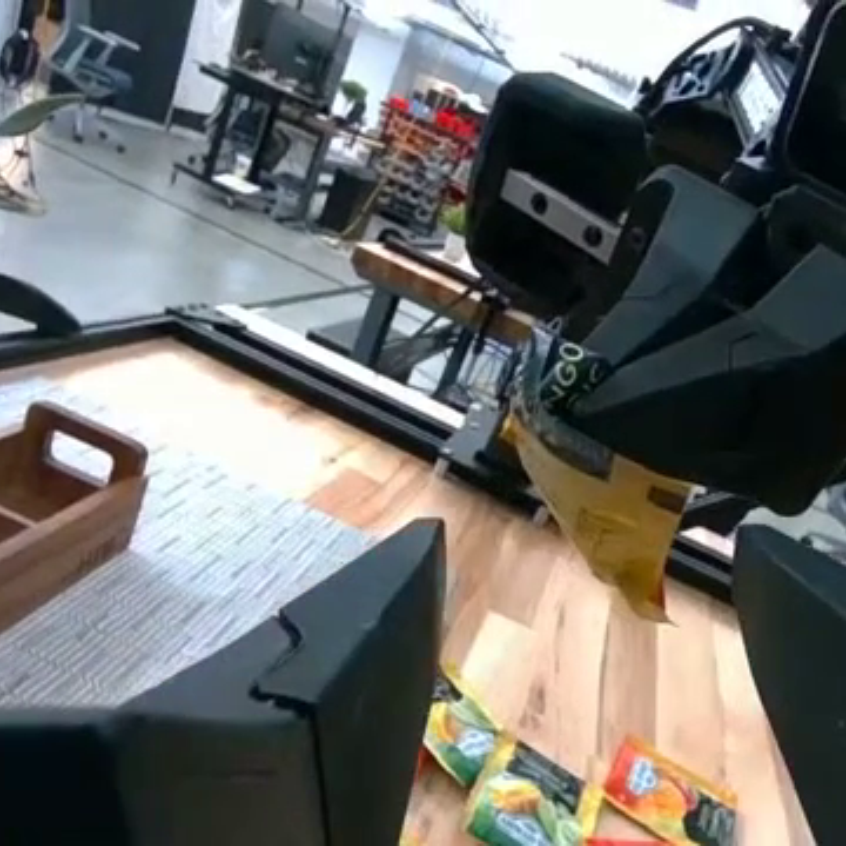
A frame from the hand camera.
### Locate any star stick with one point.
not in this picture

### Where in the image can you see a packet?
x=607, y=499

